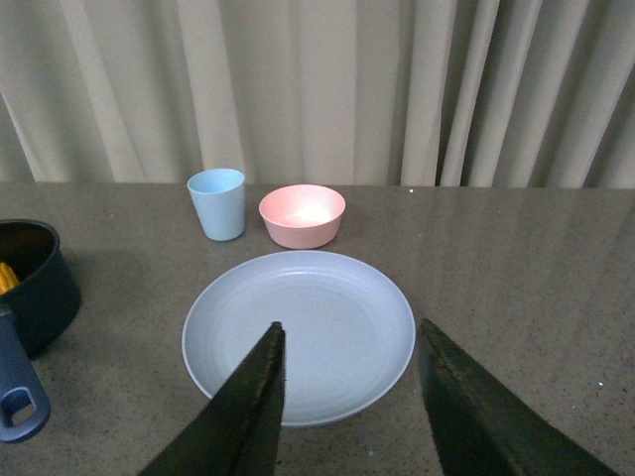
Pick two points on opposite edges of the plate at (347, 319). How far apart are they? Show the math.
Real span ≈ 21.8 cm
Edge pixels: (199, 296), (401, 373)
Apparent span = √((401 - 199)² + (373 - 296)²) = 216 px
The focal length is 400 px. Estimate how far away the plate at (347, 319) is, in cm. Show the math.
Depth = focal length × real span / apparent span = 400 × 21.8 / 216 = 40.4 cm
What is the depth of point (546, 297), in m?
0.456
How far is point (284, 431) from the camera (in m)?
0.323
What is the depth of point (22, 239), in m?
0.464
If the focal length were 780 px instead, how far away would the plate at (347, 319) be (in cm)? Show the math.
Depth = focal length × real span / apparent span = 780 × 21.8 / 216 = 78.7 cm
